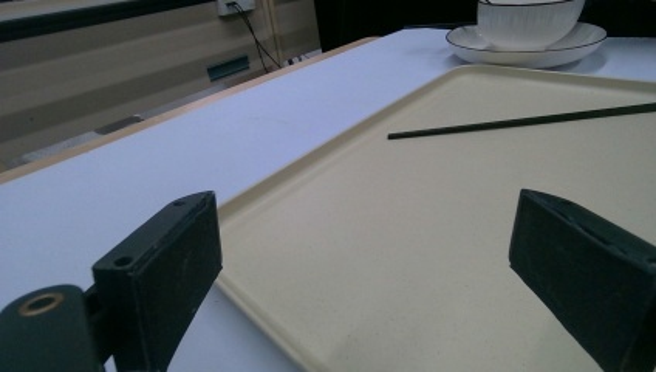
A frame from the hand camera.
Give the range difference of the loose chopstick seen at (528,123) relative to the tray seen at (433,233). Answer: It's 87 mm farther away.
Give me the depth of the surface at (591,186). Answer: The camera is 212 mm from the surface at (591,186).
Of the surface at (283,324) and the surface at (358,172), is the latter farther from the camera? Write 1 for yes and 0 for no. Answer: 1
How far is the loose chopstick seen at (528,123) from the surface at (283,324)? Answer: Close to 257 mm.
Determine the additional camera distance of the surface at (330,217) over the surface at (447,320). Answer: It's 67 mm deeper.
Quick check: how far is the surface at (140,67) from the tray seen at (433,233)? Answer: 1339 mm or so.
